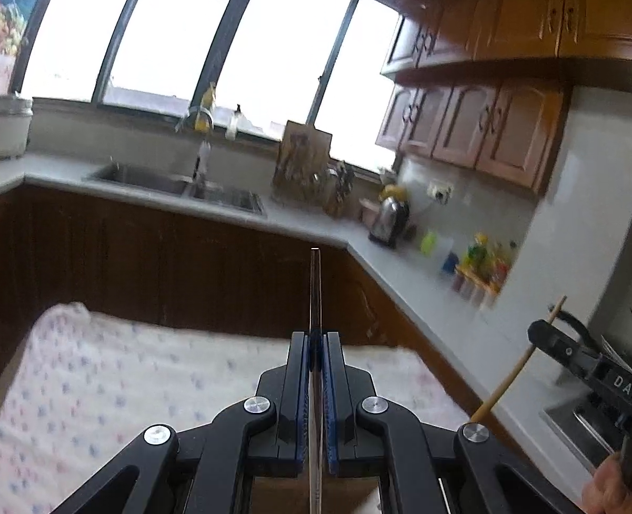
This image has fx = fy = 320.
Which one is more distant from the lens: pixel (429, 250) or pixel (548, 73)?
Pixel (429, 250)

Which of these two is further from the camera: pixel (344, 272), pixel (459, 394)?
Pixel (344, 272)

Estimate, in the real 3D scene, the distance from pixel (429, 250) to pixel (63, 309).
1.363 m

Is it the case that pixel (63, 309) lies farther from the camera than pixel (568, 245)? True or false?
False

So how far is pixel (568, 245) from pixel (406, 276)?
0.582 m

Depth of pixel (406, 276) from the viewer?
1.132 m

